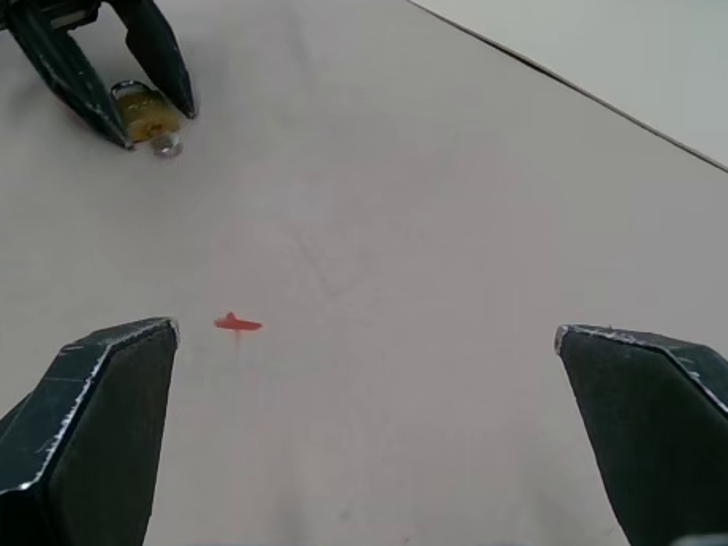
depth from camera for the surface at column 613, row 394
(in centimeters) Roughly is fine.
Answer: approximately 9 cm
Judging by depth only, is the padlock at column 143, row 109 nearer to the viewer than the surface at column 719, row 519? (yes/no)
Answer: no
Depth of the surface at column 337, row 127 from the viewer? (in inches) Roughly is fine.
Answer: approximately 11 in
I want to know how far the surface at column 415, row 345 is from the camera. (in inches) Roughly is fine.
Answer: approximately 8 in
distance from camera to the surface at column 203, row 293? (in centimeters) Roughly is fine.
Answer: approximately 22 cm
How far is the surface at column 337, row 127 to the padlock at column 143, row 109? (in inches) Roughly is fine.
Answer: approximately 3 in
